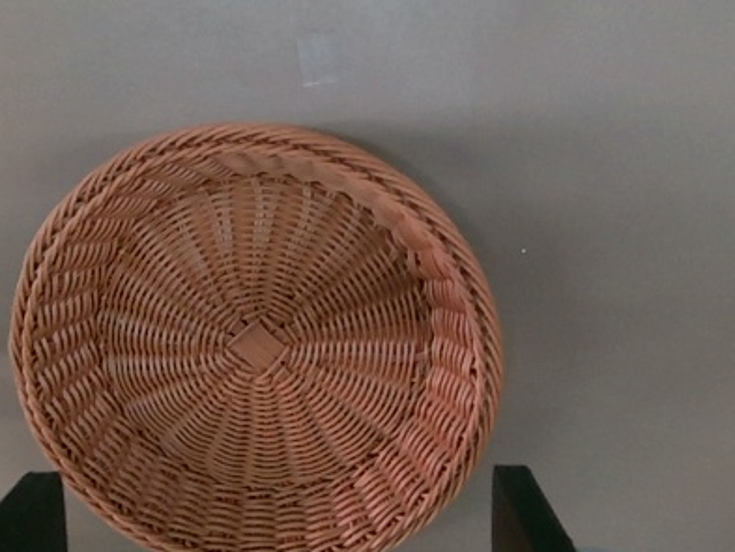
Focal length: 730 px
Query: Before grasping the reddish-brown woven basket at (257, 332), does the gripper need to go left? Yes or no?
Result: Yes
Query: Could you estimate how far the reddish-brown woven basket is from the camera? Measure in inches.
Result: Roughly 18.9 inches
